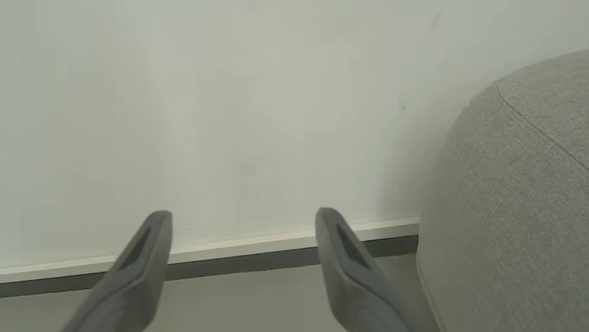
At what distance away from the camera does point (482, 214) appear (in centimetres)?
27.2

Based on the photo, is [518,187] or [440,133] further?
[440,133]

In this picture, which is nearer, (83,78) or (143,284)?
(143,284)

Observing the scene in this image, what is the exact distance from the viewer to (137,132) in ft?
1.450

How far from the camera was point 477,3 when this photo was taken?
387 mm

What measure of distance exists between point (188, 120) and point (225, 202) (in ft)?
0.451

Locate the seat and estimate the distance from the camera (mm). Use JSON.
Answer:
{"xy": [581, 251], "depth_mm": 193}

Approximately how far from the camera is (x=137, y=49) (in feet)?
1.264

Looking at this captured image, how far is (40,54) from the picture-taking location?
0.379 m

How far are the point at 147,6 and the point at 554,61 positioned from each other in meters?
0.364

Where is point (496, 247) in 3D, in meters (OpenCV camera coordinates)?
(0.133, 0.054, 0.253)

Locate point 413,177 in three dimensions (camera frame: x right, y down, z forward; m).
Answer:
(0.158, 0.015, 0.508)

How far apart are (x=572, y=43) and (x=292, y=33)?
0.298 meters

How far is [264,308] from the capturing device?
52.5 cm

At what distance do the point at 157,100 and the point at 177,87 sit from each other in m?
0.031

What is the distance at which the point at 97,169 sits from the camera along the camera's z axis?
18.49 inches

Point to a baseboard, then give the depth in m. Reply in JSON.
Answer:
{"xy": [6, 275], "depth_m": 0.573}

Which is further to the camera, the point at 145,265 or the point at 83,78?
the point at 83,78

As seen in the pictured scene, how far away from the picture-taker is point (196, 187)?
497 mm
